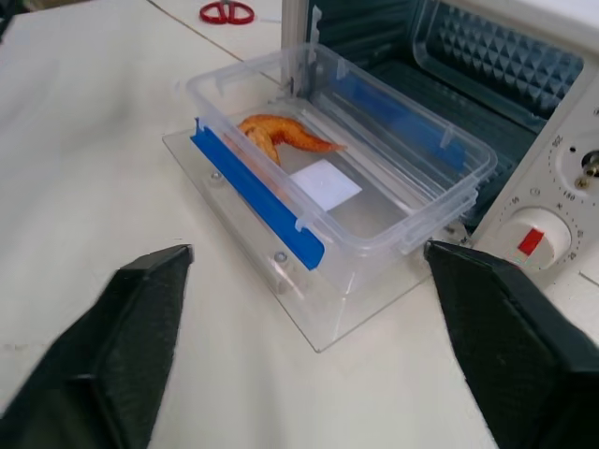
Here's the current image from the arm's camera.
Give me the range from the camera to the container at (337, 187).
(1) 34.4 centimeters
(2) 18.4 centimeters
(1) 34.4 centimeters
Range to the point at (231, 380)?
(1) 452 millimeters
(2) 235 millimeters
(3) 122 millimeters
(2) 235 millimeters
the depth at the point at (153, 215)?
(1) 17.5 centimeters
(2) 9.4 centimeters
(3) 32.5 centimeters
(3) 32.5 centimeters
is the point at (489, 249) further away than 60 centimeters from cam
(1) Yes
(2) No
(2) No
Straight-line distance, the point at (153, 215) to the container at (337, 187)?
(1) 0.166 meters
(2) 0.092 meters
(1) 0.166 meters
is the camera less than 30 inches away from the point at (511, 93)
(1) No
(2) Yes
(2) Yes
